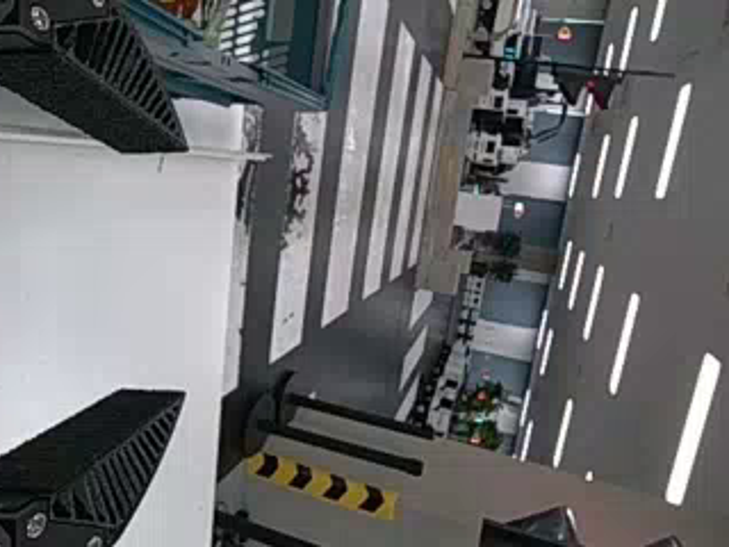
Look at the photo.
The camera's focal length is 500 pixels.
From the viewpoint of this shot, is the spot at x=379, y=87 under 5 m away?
yes
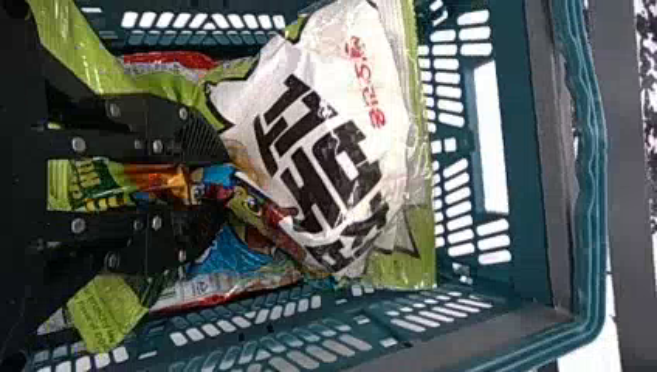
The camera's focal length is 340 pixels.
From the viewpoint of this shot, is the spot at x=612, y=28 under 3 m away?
yes
